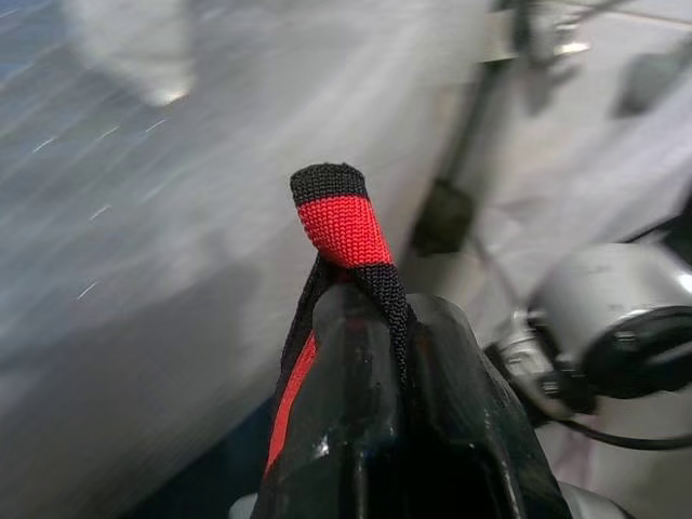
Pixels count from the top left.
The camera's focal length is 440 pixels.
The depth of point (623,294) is 8 inches.
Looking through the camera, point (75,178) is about 5 inches away.
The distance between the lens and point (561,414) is 10 inches.
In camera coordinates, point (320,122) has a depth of 9 inches.
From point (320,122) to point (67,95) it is 5 inches.
